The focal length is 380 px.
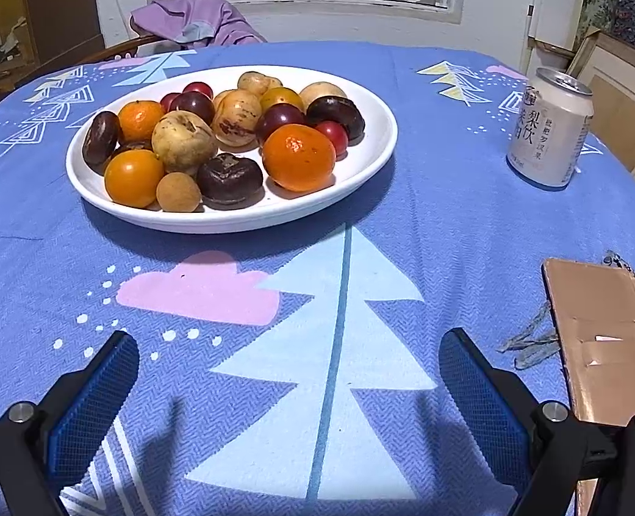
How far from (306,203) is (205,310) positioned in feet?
0.248

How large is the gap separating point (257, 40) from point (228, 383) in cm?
93.4

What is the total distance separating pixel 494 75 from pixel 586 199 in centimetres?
28.2

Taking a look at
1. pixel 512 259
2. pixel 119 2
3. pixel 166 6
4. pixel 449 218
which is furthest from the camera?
pixel 119 2

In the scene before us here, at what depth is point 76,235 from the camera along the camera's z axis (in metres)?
0.218

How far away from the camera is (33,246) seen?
209mm

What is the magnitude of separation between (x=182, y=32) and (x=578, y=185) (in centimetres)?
107.8

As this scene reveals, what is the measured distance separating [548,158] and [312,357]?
24.1cm

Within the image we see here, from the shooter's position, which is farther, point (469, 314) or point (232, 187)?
point (232, 187)

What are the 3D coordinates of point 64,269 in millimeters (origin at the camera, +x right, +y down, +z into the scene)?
(-157, 10, 197)

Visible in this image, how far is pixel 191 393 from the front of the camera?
0.503 ft

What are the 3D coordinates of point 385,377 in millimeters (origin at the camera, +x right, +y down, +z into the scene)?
(31, 54, 163)

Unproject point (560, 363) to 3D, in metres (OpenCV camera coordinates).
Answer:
(0.127, 0.057, 0.162)

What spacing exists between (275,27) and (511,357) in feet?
4.422

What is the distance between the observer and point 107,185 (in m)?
0.201

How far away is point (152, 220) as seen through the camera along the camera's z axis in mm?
180

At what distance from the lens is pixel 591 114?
225 mm

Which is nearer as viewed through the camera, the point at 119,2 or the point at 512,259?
the point at 512,259

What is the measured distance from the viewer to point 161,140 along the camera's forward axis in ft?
0.703

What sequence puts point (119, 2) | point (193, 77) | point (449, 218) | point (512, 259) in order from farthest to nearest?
point (119, 2) > point (193, 77) > point (449, 218) > point (512, 259)

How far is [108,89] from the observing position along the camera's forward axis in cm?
41.5

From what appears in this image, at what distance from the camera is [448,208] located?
0.249m

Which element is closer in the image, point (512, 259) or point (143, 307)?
point (143, 307)
